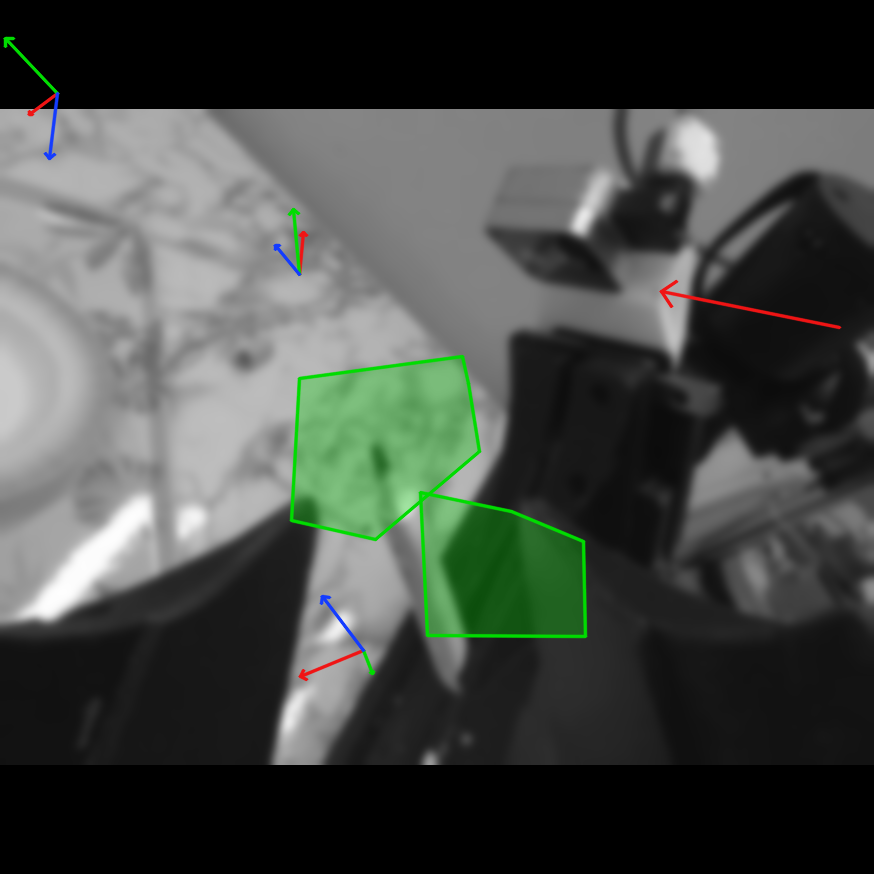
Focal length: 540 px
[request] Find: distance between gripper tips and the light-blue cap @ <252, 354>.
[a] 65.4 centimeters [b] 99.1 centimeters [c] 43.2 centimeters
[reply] [c] 43.2 centimeters
